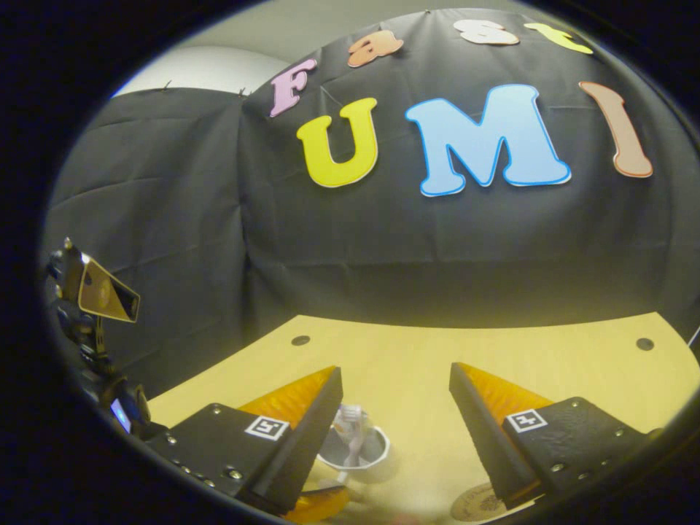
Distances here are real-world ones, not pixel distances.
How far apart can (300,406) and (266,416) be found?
20 mm

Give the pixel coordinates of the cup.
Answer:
(365, 452)

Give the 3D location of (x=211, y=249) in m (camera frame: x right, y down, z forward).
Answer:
(-0.617, -0.070, 0.896)

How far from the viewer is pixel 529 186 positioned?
1.198 ft

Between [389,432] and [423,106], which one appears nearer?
[389,432]

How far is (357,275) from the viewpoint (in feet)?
2.44

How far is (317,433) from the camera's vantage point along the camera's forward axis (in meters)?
0.09

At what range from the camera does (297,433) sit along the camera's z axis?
0.07m

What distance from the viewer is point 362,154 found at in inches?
24.78

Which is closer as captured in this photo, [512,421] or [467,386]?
[512,421]

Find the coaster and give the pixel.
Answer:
[477,503]

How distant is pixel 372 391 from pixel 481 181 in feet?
1.83

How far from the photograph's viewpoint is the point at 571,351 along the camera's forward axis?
281mm

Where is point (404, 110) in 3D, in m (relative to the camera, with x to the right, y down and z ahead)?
(0.125, -0.479, 0.505)

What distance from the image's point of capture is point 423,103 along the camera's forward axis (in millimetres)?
462

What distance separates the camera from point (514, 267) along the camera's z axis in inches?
17.34

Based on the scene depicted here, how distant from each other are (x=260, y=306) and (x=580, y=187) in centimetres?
124.7

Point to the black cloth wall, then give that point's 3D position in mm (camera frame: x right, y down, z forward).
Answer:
(434, 240), at (214, -66, 563)

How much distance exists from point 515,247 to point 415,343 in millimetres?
354

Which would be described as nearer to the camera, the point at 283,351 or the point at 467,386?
the point at 467,386
